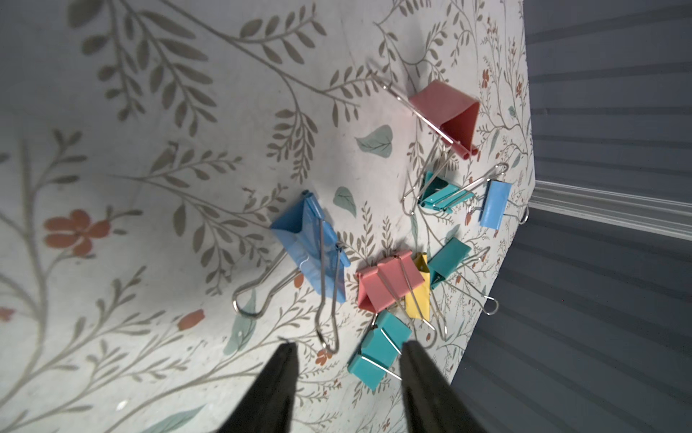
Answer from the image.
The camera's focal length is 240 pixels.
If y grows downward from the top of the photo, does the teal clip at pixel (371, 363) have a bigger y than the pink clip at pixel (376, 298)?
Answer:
yes
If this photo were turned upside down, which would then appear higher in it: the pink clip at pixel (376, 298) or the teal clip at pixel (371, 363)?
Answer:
the teal clip
